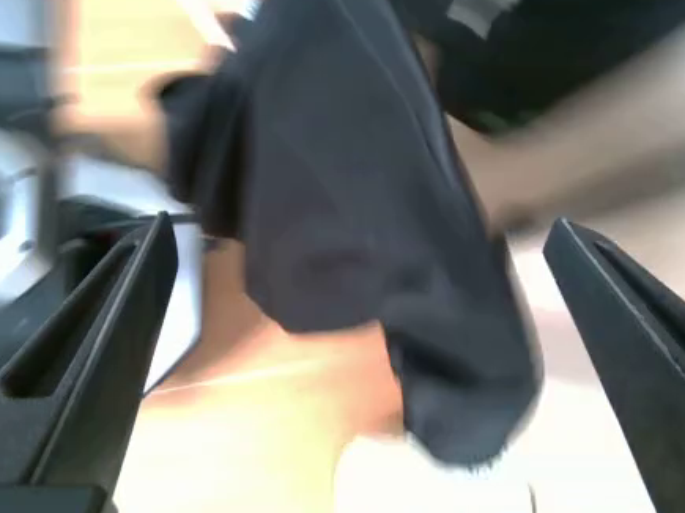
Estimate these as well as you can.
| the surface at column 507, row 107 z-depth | 78.3 cm |
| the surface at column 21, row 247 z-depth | 39.8 cm |
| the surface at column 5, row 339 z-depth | 39.2 cm |
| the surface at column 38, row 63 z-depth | 42.7 cm |
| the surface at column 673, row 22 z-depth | 51.9 cm |
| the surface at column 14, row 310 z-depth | 40.1 cm |
